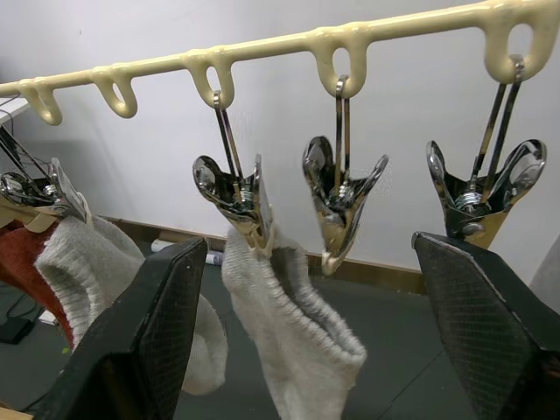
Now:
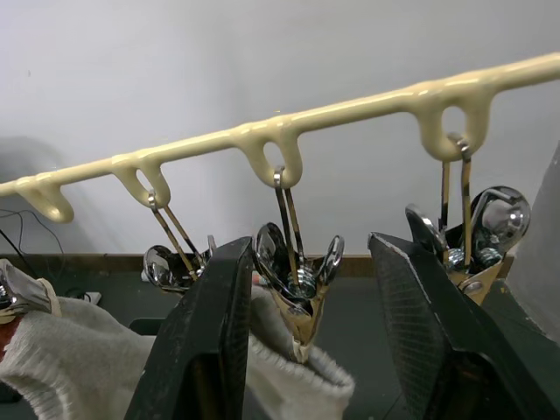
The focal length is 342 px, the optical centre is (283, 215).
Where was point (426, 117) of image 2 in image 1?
moved
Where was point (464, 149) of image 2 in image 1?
moved
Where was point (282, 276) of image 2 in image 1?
moved
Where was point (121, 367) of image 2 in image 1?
hidden
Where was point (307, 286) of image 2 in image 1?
moved
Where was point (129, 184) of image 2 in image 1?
moved
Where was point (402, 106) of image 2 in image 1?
moved
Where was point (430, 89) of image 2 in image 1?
moved
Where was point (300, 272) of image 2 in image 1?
moved
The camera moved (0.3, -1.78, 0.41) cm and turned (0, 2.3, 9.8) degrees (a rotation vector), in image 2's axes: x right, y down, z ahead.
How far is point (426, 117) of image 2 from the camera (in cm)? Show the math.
Same point in image 1: it moved, so can't triangulate
Depth: about 8.0 cm
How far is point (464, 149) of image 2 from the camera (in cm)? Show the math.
Same point in image 1: it moved, so can't triangulate
Depth: about 8.0 cm
